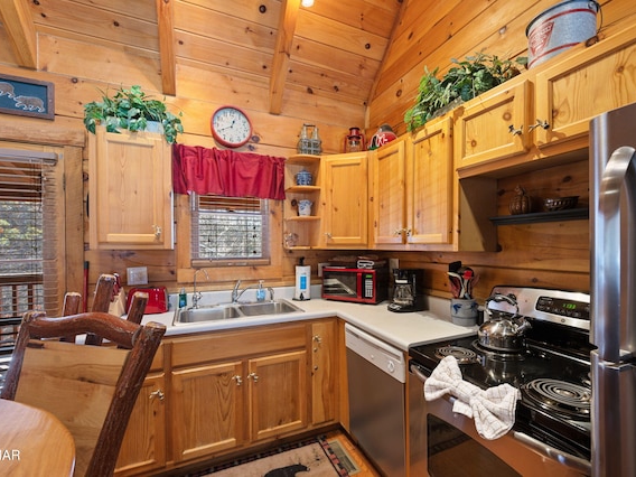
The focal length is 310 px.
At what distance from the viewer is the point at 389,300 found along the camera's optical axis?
8.17ft

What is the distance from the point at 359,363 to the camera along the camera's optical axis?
1.87 metres

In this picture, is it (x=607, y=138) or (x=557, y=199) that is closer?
(x=607, y=138)

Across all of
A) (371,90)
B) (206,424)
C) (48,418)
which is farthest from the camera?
(371,90)

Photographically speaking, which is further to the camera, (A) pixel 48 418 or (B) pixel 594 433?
(A) pixel 48 418

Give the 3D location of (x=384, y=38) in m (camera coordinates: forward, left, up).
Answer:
(2.68, -0.58, 1.73)

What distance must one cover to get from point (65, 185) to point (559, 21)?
2777mm

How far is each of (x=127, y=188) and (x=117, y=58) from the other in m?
1.04

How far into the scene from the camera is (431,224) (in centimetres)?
175

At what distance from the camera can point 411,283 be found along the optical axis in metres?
2.12

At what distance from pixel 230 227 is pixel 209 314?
27.2 inches

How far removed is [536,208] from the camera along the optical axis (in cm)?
149

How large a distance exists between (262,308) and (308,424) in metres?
0.89

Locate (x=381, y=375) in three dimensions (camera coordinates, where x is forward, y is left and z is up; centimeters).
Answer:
(166, -34, -74)

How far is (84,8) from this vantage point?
83.8 inches

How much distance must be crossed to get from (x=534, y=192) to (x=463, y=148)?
1.38 feet

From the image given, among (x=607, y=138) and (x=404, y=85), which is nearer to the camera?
(x=607, y=138)

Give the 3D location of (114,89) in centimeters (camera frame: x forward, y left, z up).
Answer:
(226, 144, 106)

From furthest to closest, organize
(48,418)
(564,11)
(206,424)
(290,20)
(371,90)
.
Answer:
1. (371,90)
2. (290,20)
3. (206,424)
4. (564,11)
5. (48,418)

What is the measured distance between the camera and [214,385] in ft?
6.14

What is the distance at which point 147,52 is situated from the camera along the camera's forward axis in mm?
2322

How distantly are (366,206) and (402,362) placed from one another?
1.22 m

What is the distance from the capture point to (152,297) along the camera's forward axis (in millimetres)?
2145
